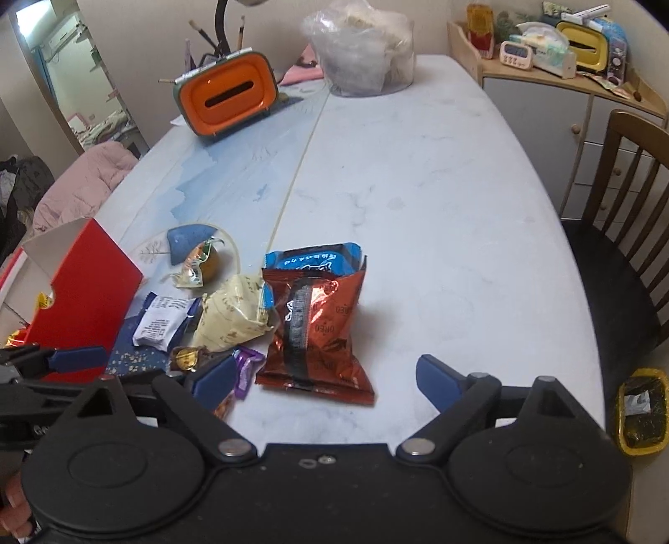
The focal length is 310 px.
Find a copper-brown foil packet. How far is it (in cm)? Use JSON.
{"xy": [310, 355], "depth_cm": 18.8}
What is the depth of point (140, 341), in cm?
27.0
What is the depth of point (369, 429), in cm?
19.4
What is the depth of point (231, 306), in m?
0.233
